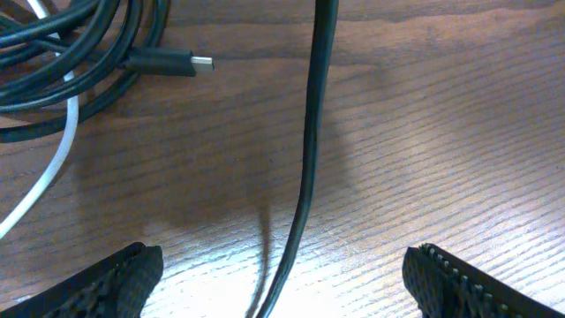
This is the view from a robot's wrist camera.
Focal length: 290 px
**Question:** Does the white strip located at <48, 176> appear on the left or right relative to the tool tip?
**Answer:** left

**Question:** How much more must the gripper move forward for its fingers to be level with the white strip located at <48, 176>?
**Answer:** 0.6 inches

**Question:** In the wrist camera image, does the gripper need to move up or down to point straight at the white strip located at <48, 176>?
**Answer:** up

